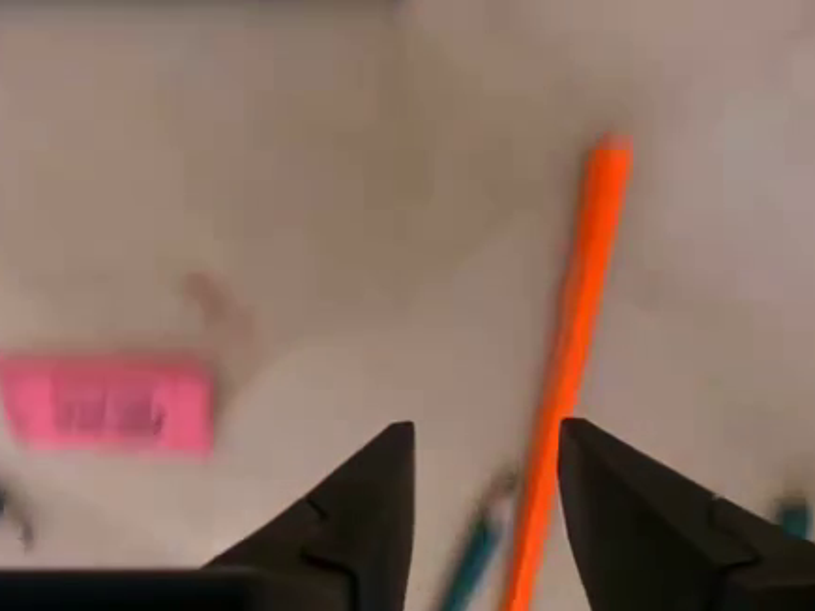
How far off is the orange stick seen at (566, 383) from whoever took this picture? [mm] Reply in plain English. Seen from the camera, the orange stick seen at (566, 383) lies at a depth of 154 millimetres.
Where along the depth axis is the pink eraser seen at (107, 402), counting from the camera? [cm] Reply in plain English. The pink eraser seen at (107, 402) has a depth from the camera of 14.8 centimetres.
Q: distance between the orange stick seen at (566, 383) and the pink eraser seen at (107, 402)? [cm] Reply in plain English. The Euclidean distance from the orange stick seen at (566, 383) to the pink eraser seen at (107, 402) measures 11.4 centimetres.
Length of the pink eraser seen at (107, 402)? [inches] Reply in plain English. Based on the photo, the length of the pink eraser seen at (107, 402) is estimated at 2.0 inches.
